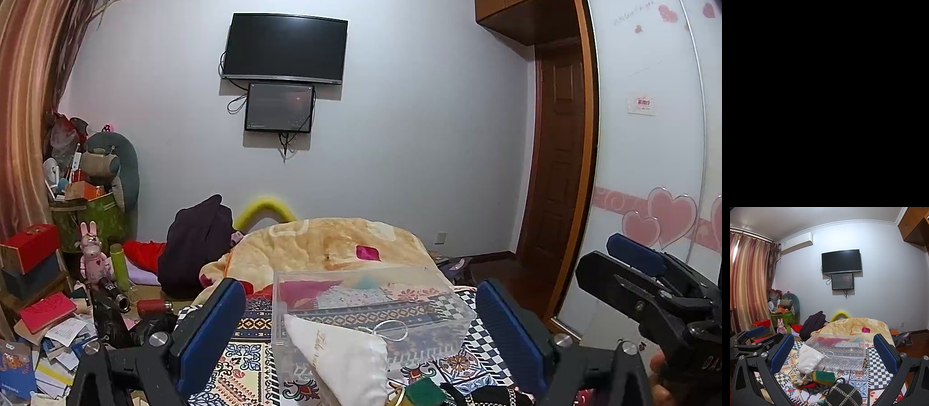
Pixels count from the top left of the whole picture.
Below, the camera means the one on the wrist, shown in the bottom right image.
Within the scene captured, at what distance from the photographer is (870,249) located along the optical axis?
1449mm

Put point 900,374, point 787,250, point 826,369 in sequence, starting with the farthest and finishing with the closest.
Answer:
point 787,250
point 826,369
point 900,374

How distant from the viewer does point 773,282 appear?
210.9cm

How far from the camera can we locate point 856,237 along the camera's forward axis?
4.823ft

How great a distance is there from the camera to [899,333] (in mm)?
1222

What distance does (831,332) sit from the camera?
93.1 centimetres

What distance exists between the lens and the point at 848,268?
1.565 metres

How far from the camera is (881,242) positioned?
1349 millimetres

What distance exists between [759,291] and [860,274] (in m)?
2.034

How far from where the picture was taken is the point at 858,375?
262mm

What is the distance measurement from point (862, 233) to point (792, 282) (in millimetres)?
1852

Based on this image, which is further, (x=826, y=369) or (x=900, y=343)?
(x=900, y=343)

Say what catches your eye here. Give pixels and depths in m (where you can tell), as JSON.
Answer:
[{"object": "patterned cloth", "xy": [875, 367], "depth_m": 0.276}, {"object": "black chain-trimmed purse", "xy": [843, 397]}, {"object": "clear plastic box", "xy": [840, 349]}, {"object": "white drawstring pouch", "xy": [809, 358], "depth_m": 0.266}]

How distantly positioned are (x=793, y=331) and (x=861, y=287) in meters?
1.351

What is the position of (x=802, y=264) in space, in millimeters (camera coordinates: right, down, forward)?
(-589, -927, 1861)

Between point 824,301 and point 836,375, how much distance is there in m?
1.624

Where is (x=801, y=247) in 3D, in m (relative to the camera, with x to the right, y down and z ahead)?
(-0.646, -1.355, 1.816)

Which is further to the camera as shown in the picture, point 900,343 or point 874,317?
point 874,317
